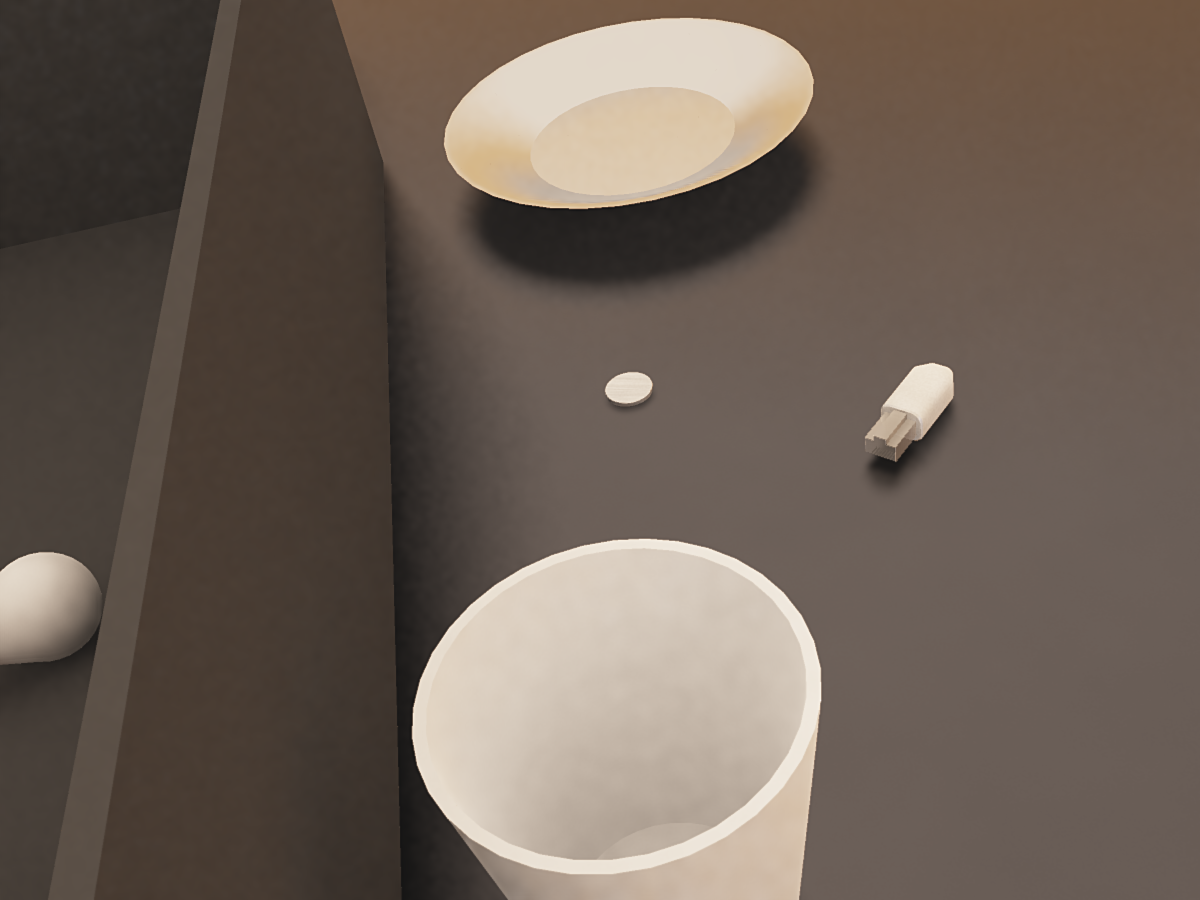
What's the z-distance of the coin at 629,389 from the camera in mm?
523 mm
Now find how far the cup at 626,727 is from the coin at 629,389. Measure in mm.
191 mm
ok so the cup at 626,727 and the plug at 910,410, which one is further away from the camera in this shot
the plug
If I'm looking through this camera, how far away is the spot at pixel 527,749 in mm?
342 mm
For the spot at pixel 97,136 and the spot at pixel 888,443, whose distance to the camera is larger?
the spot at pixel 97,136
